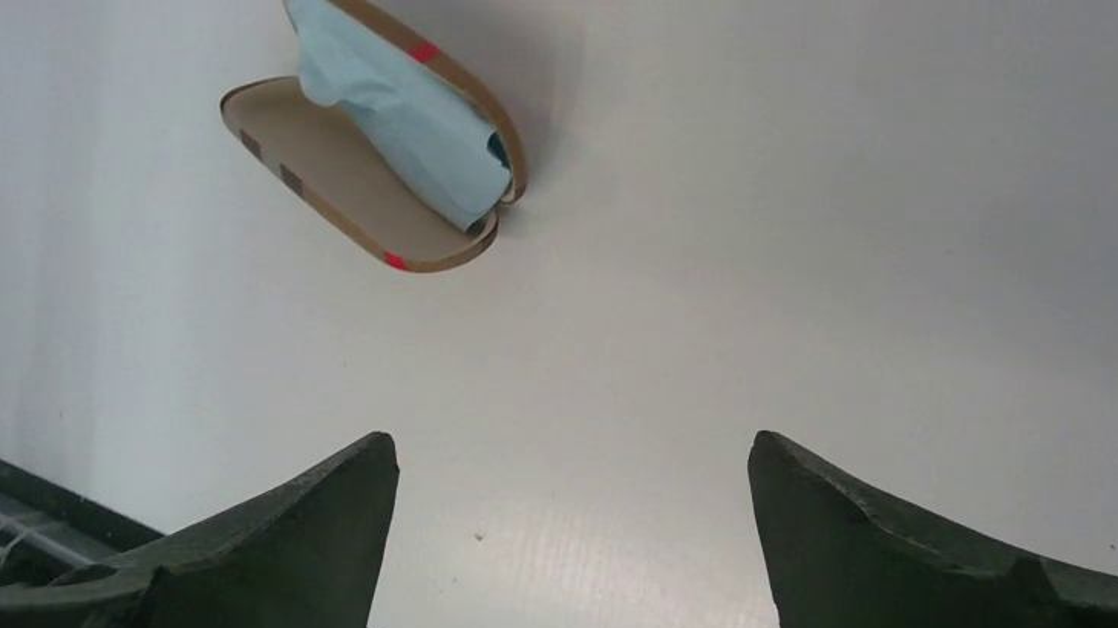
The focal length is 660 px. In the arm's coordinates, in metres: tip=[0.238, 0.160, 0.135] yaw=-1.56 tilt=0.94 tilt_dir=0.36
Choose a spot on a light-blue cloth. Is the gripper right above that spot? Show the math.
Light-blue cloth: at (428, 130)
Spot straight below the gripper: (712, 401)
Gap right in the image ≈ -0.128 m
Gap up in the image ≈ 0.122 m
Image right, in the arm's axes = (cos(yaw), sin(yaw)) = (cos(-1.56), sin(-1.56)) = (0.011, -1.000)
Image up, in the arm's axes = (-sin(yaw), cos(yaw)) = (1.000, 0.011)
Move = gap right × image right + gap up × image up = -0.128 × (0.011, -1.000) + 0.122 × (1.000, 0.011) = (0.121, 0.129) m
Target = tip + move = (0.238, 0.160) + (0.121, 0.129) = (0.359, 0.289) m
Distance to move = √(0.121² + 0.129²) = 0.177 m
Lined up (within 0.02 m)? 0.177 ≥ 0.02, so no
